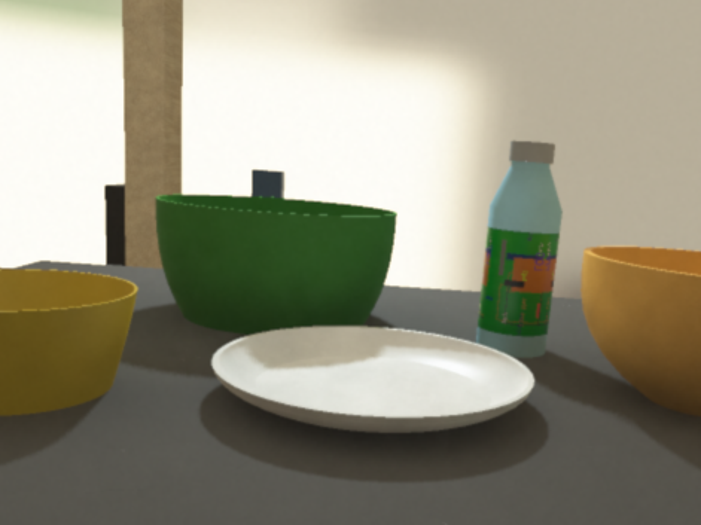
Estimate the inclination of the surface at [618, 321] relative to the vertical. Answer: about 14 degrees
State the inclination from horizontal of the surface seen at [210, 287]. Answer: about 74 degrees
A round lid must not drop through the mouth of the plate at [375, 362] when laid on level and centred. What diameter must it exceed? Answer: about 163 millimetres
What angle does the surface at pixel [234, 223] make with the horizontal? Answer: about 89 degrees
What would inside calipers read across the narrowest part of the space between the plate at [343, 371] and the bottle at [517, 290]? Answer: about 51 millimetres
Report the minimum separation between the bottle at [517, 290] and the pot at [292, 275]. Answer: about 72 millimetres
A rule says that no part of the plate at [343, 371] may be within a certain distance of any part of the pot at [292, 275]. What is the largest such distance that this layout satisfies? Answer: about 39 millimetres
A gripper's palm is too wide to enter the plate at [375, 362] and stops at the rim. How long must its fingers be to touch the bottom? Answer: about 14 millimetres
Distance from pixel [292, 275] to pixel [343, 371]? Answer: about 96 millimetres
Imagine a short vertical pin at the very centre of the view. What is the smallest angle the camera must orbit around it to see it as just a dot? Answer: about 82 degrees
